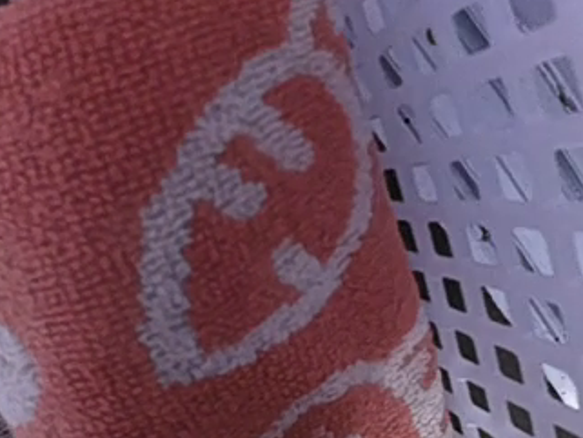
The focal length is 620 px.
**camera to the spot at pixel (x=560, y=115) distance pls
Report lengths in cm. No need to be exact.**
About 6 cm

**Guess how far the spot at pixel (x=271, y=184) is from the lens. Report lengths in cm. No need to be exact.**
About 8 cm

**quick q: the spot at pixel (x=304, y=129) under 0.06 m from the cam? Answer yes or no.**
No

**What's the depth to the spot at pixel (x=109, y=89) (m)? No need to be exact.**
About 0.07 m

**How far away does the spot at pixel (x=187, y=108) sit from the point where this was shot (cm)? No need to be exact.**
About 7 cm

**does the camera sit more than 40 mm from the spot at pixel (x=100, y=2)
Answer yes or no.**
Yes

